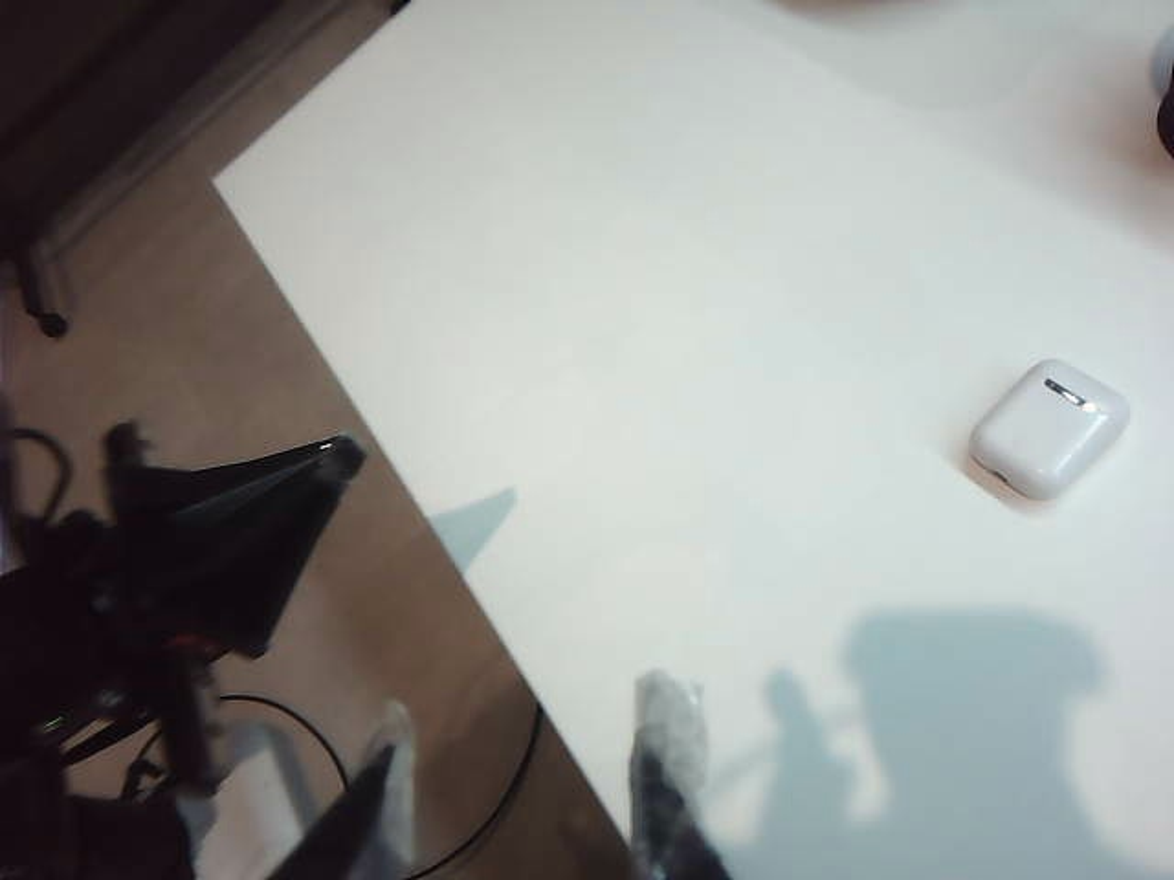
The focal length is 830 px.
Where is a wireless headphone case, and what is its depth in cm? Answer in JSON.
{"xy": [1046, 428], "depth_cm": 33.9}
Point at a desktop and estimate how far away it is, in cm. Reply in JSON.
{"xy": [734, 275], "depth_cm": 46.2}
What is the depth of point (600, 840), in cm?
116.3
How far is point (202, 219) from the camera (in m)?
2.19
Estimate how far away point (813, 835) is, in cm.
32.8
